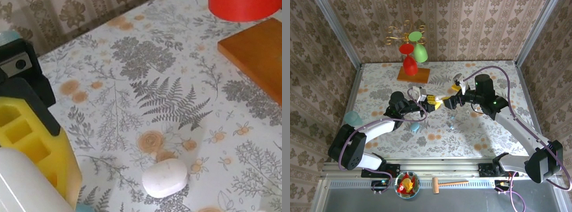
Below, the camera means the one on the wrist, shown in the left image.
<question>Could you estimate how far the spare white case seen at (164, 178) is from the camera? Round it. Answer in a sentence.</question>
<answer>From the viewpoint of this photo, the spare white case seen at (164, 178) is 0.38 m away.</answer>
<question>Which one is more in the foreground, the point at (8, 80) or the point at (168, 111)? Answer in a sentence.</question>
<answer>Between the point at (168, 111) and the point at (8, 80), the nearer to the camera turns out to be the point at (8, 80).</answer>
<question>Out of the floral table seen at (146, 82) and the point at (59, 23), which is closer in? Answer in a sentence.</question>
<answer>Between the floral table seen at (146, 82) and the point at (59, 23), the one more in the foreground is the floral table seen at (146, 82).</answer>
<question>What is the distance between the camera and the point at (15, 184)? Round it. Answer in a sentence.</question>
<answer>From the lens, the point at (15, 184) is about 0.09 m away.</answer>
<question>From the camera, how far is the point at (23, 17)? Round it. Answer in a sentence.</question>
<answer>The distance between the lens and the point at (23, 17) is 0.69 m.</answer>
<question>is the camera less than 0.2 m away from the point at (144, 143)</question>
<answer>no</answer>
<question>Please tell me the depth of the point at (85, 192) as seen from the camera. Round it. Answer in a sentence.</question>
<answer>The camera's distance to the point at (85, 192) comes out to 0.42 m.</answer>
<question>What's the straight distance from the point at (168, 111) over to the floral table seen at (146, 82)? Round it. Answer in a sentence.</question>
<answer>The point at (168, 111) and the floral table seen at (146, 82) sit about 0.08 m from each other.</answer>
